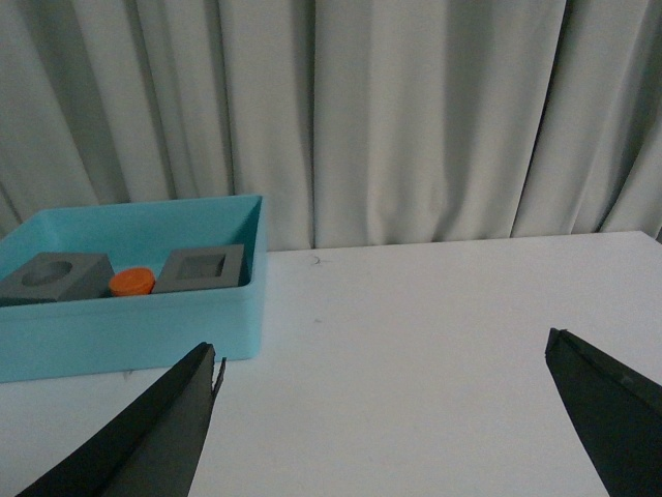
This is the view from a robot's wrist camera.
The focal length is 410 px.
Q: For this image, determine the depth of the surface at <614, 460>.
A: Approx. 8.0 cm
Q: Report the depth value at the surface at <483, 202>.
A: Approx. 64.3 cm
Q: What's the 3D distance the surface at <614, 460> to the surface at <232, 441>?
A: Approx. 35.7 cm
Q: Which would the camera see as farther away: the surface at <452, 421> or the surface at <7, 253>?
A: The surface at <7, 253>
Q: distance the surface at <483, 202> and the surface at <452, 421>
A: Approx. 36.9 cm
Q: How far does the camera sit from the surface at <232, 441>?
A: Approx. 37.8 cm
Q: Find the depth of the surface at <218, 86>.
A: Approx. 52.6 cm
